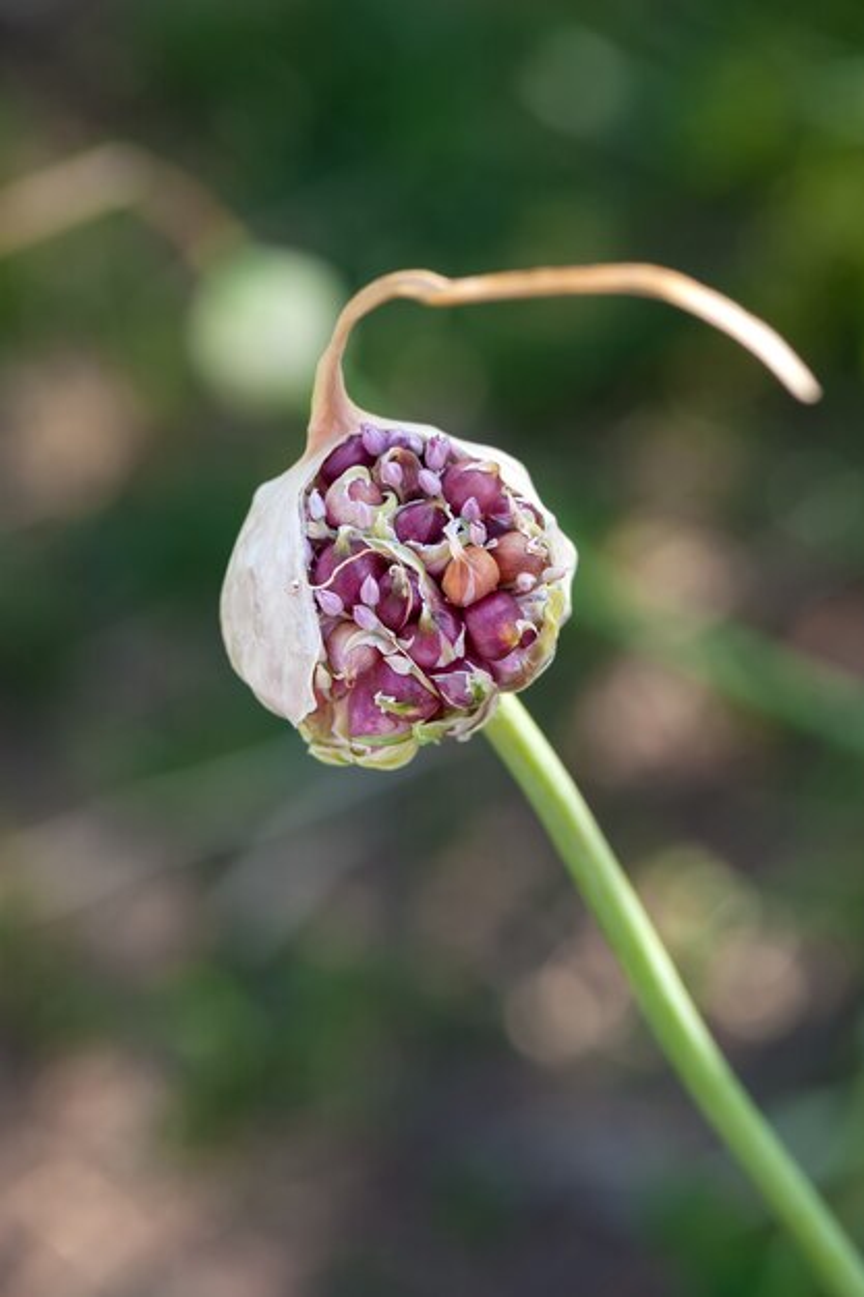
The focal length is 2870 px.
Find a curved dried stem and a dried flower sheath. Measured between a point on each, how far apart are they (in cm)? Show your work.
Curved dried stem: pixel (556, 286), depth ≈ 30.7 cm
Dried flower sheath: pixel (417, 548), depth ≈ 31.5 cm
Difference across the image ≈ 3.1 cm
Depth difference = 31.5 - 30.7 = 0.8 cm
Distance = √(difference across the image² + depth difference²) = √(3.1² + 0.8²) = 3.2 cm
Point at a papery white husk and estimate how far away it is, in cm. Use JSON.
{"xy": [284, 577], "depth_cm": 31.5}
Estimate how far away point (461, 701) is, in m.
0.314
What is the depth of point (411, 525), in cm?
31.6
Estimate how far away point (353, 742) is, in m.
0.317
